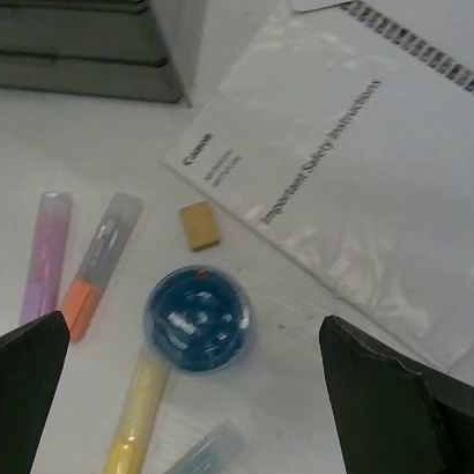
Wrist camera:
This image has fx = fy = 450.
If I add a logo on one half, which half keeps it off the pink cylindrical plastic highlighter at (56,205), left or right?
Answer:
right
With the gripper at the image centre, which of its sides is more likely to bump the orange cylindrical plastic highlighter at (81,300), left or right?
Answer:
left
Which direction, as seen by the camera, would carry the blue jar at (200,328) toward the pink cylindrical plastic highlighter at (56,205) rather than away from it: left or right?
Answer:
left
Suppose the photo is turned upside down. Does the orange cylindrical plastic highlighter at (81,300) end up nearer the bottom than the pink cylindrical plastic highlighter at (56,205)?
Answer:
no
